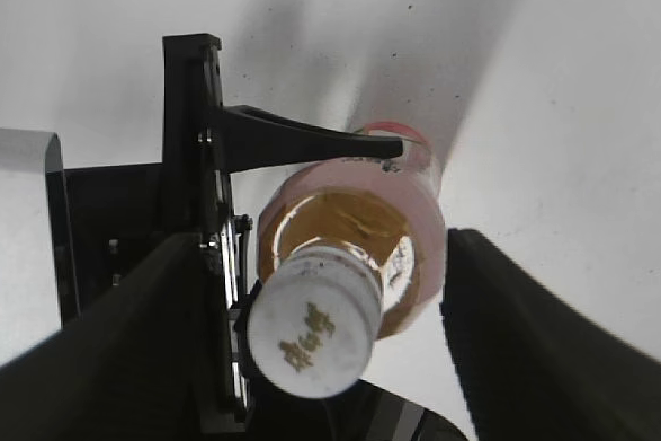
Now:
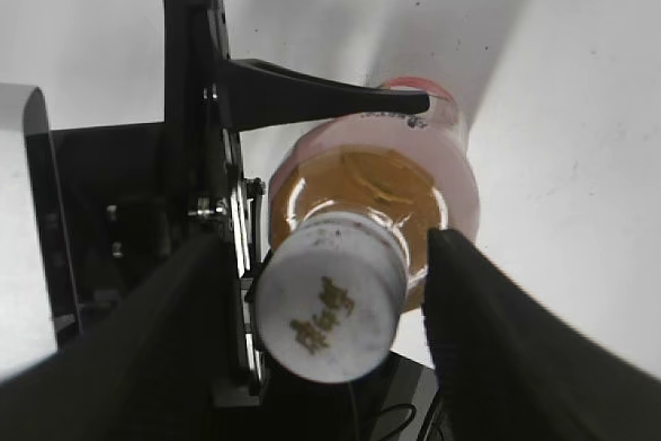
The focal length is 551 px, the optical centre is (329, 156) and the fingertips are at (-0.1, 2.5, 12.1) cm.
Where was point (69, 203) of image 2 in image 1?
[75, 237]
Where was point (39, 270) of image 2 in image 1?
[54, 297]
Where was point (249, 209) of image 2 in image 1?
[237, 243]
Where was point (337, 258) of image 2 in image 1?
[320, 286]
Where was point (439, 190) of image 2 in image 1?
[410, 228]
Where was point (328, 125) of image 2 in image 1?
[312, 168]
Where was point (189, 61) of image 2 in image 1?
[189, 108]
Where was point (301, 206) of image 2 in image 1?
[287, 242]
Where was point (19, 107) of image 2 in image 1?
[41, 152]
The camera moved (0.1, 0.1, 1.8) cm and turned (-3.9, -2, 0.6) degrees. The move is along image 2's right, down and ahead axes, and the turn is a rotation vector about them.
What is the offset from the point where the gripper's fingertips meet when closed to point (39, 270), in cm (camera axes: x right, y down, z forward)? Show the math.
In image 1: (54, 297)
Lens distortion: small
Without the rotation = (54, 297) rotated by (3.9, 2, -0.6) degrees = (83, 258)
Disparity in x = 83 − 39 = 44 px
Pixels from centre = 83 − 329 = -246 px
Depth = (focal length × move right − pixels from centre × move ahead) / disparity = (551 × 0.1 − (-246) × 1.8) / 44 = (55.1 − (-442.8)) / 44 = 497.9 / 44 = 11.3 cm
Right of the camera = (x − centre x) × depth / focal length = (39 − 329) × 11.3 / 551 = -5.9 cm
Down from the camera = (y − centre y) × depth / focal length = (270 − 156) × 11.3 / 551 = 2.3 cm
Offset = (right, down, depth) − fingertips = (-5.9, 2.3, 11.3) − (-0.1, 2.5, 12.1) = (-5.8, -0.2, -0.8) cm
Between the fingers? no
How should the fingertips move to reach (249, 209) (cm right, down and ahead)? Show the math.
In image 1: (237, 243)
Lens distortion: small
Without the rotation = (237, 243) rotated by (3.9, 2, -0.6) degrees = (258, 205)
Disparity in x = 258 − 249 = 9 px, too small to triangulate
Depth by eye ≈ 20.4 cm
Right of the camera = (x − centre x) × depth / focal length = (249 − 329) × 20.4 / 551 = -3.0 cm
Down from the camera = (y − centre y) × depth / focal length = (209 − 156) × 20.4 / 551 = 2.0 cm
Offset = (right, down, depth) − fingertips = (-3.0, 2.0, 20.4) − (-0.1, 2.5, 12.1) = (-2.9, -0.5, 8.3) cm
Between the fingers? no
